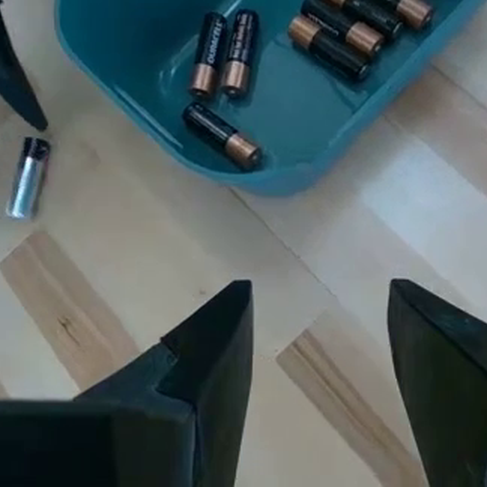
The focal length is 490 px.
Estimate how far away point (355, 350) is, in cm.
23.5
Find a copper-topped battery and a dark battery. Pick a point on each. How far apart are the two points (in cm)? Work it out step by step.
Copper-topped battery: pixel (403, 0), depth: about 25.2 cm
Dark battery: pixel (335, 56), depth: about 25.6 cm
Difference across the image: about 4.4 cm
Depth difference = 25.6 - 25.2 = 0.4 cm
Straight-line distance = sqrt(difference across the image^2 + depth difference^2) = sqrt(4.4^2 + 0.4^2) = 4.4 cm
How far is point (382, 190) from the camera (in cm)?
24.9
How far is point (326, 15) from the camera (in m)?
0.261
